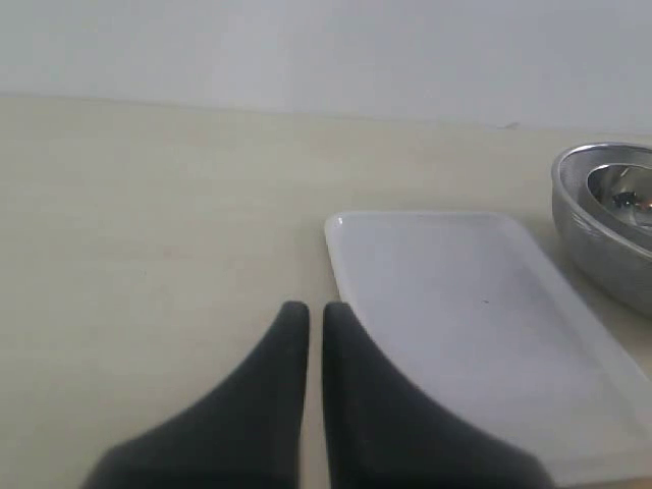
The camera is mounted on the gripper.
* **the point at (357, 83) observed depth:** 63 centimeters
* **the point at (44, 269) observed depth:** 35 centimeters
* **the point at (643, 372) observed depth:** 33 centimeters
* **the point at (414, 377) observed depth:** 31 centimeters
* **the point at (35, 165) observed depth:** 47 centimeters
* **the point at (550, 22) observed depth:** 61 centimeters
